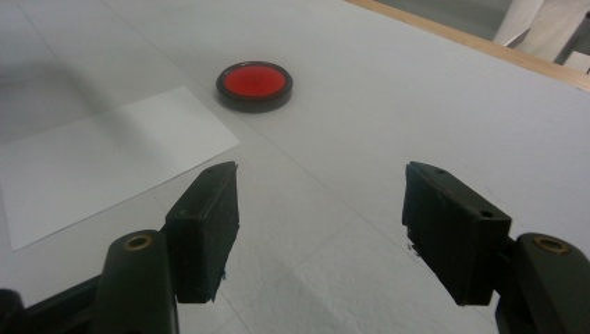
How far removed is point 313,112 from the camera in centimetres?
26.4

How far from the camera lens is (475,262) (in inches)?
2.71

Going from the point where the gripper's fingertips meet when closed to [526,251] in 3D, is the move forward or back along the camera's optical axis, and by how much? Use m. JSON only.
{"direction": "back", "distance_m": 0.050}

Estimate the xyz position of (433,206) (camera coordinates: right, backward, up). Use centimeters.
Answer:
(3.8, -8.2, -1.1)

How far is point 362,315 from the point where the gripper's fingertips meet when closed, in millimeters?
80

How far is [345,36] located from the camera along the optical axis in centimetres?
37.5

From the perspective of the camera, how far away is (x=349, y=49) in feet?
1.151

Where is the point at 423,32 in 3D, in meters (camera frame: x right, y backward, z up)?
(0.169, -0.393, 0.175)

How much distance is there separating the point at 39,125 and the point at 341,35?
0.325 metres

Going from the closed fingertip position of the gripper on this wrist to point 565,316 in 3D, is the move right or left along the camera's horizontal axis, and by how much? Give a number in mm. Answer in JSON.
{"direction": "right", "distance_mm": 34}

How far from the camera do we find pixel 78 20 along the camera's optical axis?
379 mm

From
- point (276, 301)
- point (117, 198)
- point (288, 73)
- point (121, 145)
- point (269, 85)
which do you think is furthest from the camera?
point (288, 73)

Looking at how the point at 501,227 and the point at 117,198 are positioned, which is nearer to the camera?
the point at 501,227

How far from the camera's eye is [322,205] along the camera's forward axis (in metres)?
0.194

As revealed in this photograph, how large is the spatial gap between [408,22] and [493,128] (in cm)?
27.0

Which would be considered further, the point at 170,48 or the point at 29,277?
the point at 170,48

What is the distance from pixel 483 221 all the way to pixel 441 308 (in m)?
0.110

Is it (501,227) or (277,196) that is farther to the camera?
(277,196)

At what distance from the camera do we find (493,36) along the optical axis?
1.393 m

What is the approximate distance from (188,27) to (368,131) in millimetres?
276

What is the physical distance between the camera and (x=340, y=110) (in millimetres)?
266

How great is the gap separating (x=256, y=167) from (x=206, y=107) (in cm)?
8.6

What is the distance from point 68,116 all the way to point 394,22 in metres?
0.394

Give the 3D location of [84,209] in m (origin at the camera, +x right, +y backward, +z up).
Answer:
(-0.130, -0.186, -0.027)

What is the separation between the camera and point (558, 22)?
2.000 meters

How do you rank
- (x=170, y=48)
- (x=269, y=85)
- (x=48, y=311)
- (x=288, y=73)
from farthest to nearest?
(x=170, y=48)
(x=288, y=73)
(x=269, y=85)
(x=48, y=311)

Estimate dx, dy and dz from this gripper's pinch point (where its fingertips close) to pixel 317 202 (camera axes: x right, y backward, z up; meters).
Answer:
(0.006, -0.084, -0.017)
